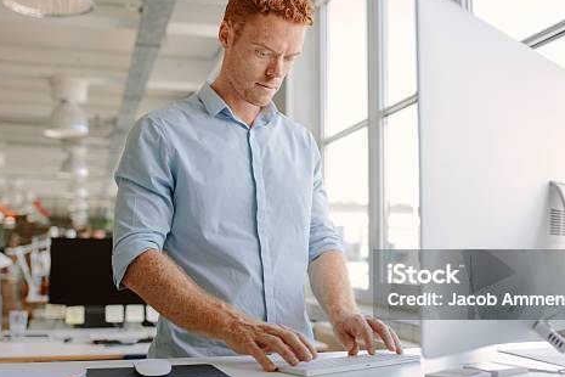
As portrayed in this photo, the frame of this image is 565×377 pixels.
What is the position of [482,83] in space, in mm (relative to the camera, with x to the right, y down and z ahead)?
(301, -158, 1070)

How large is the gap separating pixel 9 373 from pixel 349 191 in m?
4.32

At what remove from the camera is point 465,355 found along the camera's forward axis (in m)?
1.52

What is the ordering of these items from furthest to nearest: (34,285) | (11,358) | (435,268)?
1. (34,285)
2. (11,358)
3. (435,268)

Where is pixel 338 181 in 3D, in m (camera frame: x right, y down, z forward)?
(0.44, -0.05, 5.69)

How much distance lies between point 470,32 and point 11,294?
32.8 feet

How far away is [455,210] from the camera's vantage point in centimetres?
102

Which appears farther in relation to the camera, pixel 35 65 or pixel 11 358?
pixel 35 65

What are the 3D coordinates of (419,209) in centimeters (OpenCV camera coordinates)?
(19, 3, 99)

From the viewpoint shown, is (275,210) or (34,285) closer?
(275,210)

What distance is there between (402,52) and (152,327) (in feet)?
7.45

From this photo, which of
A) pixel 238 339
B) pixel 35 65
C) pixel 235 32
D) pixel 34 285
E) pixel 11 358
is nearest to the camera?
pixel 238 339

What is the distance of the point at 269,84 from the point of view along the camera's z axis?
1635 mm

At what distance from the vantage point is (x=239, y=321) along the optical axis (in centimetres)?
129

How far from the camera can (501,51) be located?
3.64 ft

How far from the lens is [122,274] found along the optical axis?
1487 millimetres

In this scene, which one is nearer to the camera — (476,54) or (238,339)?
(476,54)

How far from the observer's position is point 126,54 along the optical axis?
9040 millimetres

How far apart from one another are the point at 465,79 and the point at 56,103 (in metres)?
10.8

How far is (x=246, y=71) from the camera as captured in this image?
5.35 feet

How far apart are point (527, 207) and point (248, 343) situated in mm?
522

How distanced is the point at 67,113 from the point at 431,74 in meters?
7.69

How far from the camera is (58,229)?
3816 centimetres
